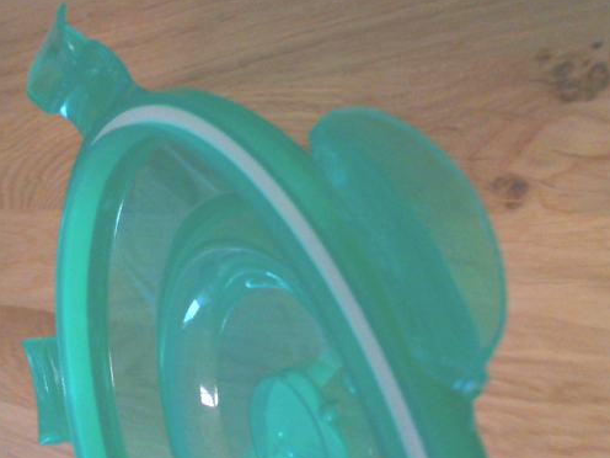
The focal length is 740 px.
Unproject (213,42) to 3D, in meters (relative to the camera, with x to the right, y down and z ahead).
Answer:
(-0.038, -0.078, 0.309)

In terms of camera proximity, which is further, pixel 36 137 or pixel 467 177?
pixel 36 137

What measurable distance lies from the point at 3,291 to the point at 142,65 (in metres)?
0.146

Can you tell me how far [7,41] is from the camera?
393mm

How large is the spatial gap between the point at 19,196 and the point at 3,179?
0.058ft

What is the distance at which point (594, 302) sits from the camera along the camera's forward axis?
0.761ft

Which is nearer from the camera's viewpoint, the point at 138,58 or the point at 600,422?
the point at 600,422

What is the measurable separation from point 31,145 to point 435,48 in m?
0.224

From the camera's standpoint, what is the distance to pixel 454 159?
249 mm

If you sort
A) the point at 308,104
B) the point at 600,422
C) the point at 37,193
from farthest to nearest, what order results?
the point at 37,193
the point at 308,104
the point at 600,422

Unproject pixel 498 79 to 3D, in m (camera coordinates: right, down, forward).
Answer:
(0.061, -0.047, 0.240)

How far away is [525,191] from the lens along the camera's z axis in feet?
0.785

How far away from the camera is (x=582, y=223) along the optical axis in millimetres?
232

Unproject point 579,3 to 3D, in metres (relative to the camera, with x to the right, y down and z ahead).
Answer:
(0.082, -0.067, 0.227)

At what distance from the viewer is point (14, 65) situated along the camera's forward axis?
0.389m

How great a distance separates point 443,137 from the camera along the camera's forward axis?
0.251m

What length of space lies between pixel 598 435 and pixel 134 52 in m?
0.242

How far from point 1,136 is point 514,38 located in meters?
0.275

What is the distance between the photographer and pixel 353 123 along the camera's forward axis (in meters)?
0.266

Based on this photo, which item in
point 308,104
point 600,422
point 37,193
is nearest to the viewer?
point 600,422

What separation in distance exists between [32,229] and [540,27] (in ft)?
0.859

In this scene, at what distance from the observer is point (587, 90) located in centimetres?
22.6

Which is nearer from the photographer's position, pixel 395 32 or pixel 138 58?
pixel 395 32
